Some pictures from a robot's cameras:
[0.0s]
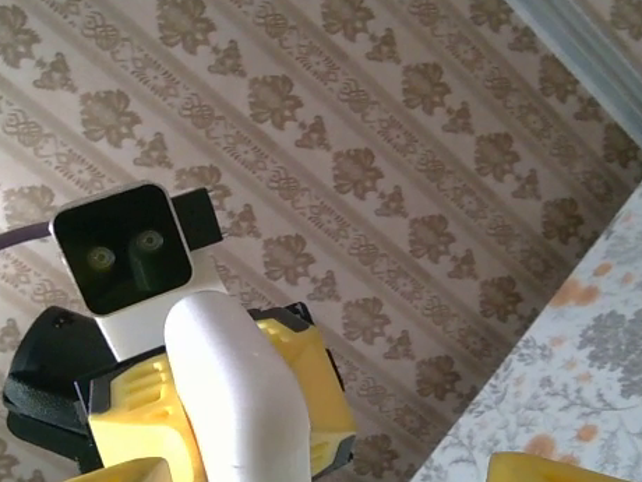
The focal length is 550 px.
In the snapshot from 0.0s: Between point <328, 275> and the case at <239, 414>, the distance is 615 mm.
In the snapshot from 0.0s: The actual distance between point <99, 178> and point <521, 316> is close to 592 mm.
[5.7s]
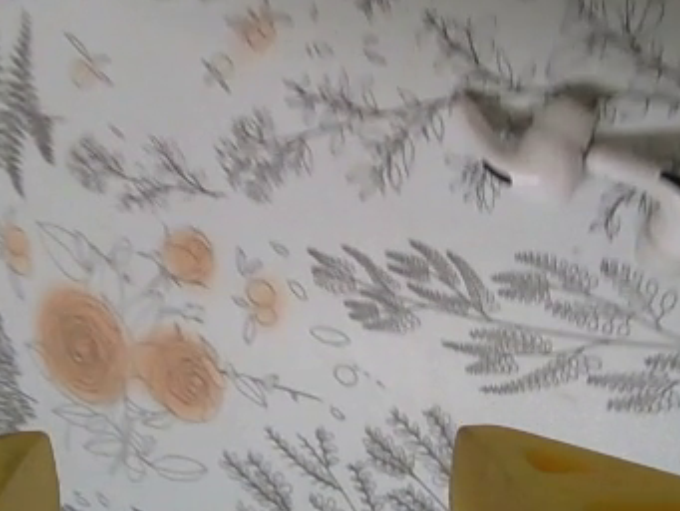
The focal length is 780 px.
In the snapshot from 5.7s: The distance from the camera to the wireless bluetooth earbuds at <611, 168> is 175 mm.
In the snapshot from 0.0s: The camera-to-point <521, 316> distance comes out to 774 mm.
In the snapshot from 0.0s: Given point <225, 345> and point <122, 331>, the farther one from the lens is point <122, 331>.
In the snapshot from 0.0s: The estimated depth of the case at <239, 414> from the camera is 103 mm.
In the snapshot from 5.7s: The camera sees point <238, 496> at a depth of 243 mm.
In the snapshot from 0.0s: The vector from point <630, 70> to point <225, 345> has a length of 796 mm.
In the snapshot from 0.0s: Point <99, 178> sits 652 mm from the camera.
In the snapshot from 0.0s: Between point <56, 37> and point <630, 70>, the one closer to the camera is point <56, 37>.
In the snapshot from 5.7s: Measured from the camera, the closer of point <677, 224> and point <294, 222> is point <677, 224>.
